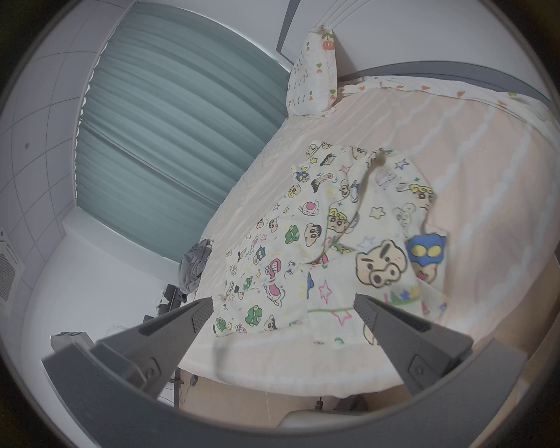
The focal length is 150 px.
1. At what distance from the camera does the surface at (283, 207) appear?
approximately 416 mm
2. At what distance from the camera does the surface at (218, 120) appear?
approximately 1261 mm
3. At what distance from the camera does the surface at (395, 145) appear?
approximately 220 mm
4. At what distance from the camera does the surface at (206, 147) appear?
approximately 1402 mm
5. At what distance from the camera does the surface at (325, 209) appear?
approximately 276 mm
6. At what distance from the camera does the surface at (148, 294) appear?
approximately 1891 mm
